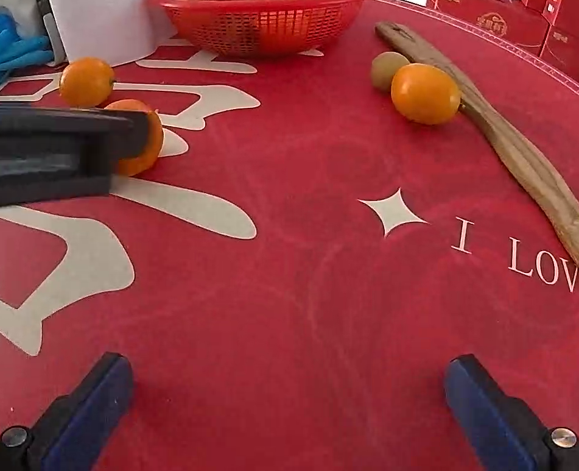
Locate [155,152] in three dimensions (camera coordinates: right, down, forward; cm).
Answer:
(-5.7, -3.6, 15.2)

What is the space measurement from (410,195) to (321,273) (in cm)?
5.8

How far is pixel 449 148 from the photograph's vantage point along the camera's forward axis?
182 millimetres

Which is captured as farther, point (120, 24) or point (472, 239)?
point (120, 24)

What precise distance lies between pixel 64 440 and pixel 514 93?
311 mm

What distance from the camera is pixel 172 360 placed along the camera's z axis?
4.50 inches

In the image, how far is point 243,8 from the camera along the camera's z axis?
183mm

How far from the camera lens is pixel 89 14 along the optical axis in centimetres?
20.6

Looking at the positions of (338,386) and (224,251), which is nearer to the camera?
(338,386)

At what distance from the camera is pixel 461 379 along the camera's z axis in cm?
9.5

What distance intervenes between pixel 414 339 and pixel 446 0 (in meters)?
1.286

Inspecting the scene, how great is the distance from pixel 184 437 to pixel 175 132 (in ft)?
0.485

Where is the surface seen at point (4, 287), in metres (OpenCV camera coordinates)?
(-0.124, 0.021, 0.129)

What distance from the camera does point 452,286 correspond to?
0.131 m

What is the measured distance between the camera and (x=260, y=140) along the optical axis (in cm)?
18.2

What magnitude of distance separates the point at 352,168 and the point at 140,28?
19.4 cm

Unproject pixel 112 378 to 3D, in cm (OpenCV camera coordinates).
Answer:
(-5.0, 4.0, 9.3)

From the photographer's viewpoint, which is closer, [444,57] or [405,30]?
[444,57]

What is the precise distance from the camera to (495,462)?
6.9 centimetres

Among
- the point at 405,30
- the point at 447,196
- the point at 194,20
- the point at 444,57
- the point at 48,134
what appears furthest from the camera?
the point at 405,30

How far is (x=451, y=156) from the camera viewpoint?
0.583 feet

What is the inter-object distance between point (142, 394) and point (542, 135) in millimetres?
258

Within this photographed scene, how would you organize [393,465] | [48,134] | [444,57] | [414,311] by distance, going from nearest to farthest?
1. [48,134]
2. [393,465]
3. [414,311]
4. [444,57]
